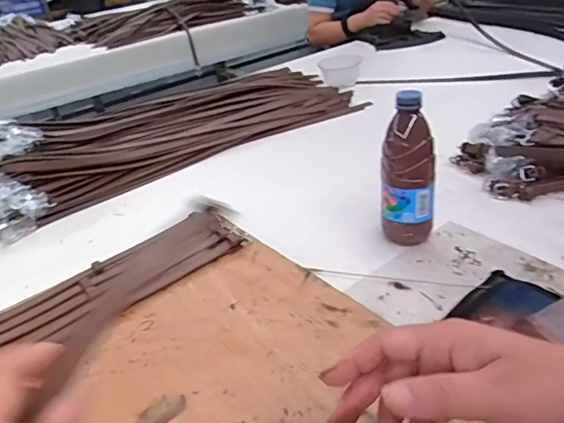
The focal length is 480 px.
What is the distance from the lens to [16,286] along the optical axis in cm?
67.8

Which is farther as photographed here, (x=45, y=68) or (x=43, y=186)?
(x=45, y=68)

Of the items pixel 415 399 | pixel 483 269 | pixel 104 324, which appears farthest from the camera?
pixel 483 269

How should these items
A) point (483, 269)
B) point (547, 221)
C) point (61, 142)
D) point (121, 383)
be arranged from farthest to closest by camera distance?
point (61, 142)
point (547, 221)
point (483, 269)
point (121, 383)

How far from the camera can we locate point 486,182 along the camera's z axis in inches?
29.89

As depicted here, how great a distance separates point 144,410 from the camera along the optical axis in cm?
42.8

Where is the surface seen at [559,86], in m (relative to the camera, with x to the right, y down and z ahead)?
(0.577, -0.261, 1.010)

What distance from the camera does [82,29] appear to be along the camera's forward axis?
7.619 ft

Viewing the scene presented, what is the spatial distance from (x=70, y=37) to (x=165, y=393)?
2.25 m

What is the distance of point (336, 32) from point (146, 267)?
1401 mm

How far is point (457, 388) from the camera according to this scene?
0.23 metres

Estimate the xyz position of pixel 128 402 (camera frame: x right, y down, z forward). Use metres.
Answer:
(-0.138, 0.173, 0.437)

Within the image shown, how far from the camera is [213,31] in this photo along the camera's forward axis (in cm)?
220.4

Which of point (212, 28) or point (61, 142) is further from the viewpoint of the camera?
point (212, 28)

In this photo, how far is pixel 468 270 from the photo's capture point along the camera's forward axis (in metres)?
0.60

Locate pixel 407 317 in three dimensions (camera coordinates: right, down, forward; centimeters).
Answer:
(14.1, 12.0, 54.7)

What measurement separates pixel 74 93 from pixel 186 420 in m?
2.02

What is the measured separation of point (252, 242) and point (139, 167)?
0.41 meters

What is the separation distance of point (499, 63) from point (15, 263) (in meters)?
1.40

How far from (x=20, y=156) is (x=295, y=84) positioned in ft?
2.16

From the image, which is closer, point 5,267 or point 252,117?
point 5,267

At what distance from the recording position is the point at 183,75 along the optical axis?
2201mm

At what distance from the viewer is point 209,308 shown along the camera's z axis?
533 mm
